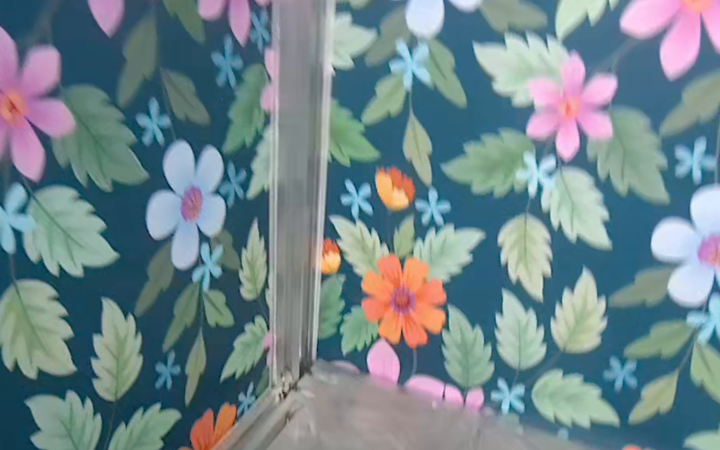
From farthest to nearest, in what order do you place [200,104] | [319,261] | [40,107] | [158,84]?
[319,261], [200,104], [158,84], [40,107]

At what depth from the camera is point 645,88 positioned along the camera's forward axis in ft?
1.42

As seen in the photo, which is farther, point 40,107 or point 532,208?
point 532,208

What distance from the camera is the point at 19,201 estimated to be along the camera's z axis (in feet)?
1.03

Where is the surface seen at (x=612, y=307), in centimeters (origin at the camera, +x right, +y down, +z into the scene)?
(21.5, 6.7, 47.9)

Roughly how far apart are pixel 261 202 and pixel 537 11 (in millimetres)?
271

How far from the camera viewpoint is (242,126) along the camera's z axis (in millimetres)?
487

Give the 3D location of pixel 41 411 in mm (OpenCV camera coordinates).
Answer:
(-189, 105, 344)

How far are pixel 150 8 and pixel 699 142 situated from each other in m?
0.39

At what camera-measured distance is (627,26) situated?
42.9 cm

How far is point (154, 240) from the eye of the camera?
41.1 centimetres

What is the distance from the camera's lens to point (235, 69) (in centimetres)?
46.5

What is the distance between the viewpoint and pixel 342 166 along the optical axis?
547 mm

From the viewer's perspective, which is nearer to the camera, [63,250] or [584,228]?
[63,250]

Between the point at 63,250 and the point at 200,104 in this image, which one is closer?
the point at 63,250

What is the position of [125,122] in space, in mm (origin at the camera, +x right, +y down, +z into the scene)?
(-143, -57, 373)

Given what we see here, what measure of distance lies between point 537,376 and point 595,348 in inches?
2.31

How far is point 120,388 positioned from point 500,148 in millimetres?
338

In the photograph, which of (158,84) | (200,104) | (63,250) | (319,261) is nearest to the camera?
(63,250)

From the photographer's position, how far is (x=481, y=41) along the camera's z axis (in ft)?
1.54

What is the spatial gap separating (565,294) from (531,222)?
0.07 m

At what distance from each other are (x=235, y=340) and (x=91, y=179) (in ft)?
0.72

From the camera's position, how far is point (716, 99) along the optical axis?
1.371 feet
